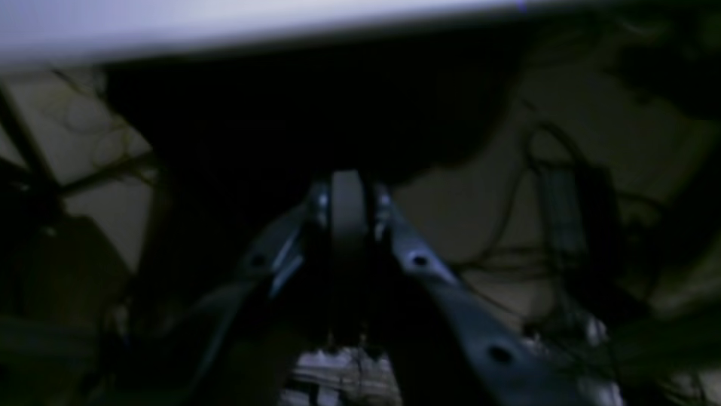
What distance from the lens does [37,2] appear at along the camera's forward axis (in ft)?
0.801

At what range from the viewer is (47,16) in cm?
23.7

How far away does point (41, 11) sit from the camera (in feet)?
0.786

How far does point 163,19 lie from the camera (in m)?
0.213

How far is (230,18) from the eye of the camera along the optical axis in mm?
202
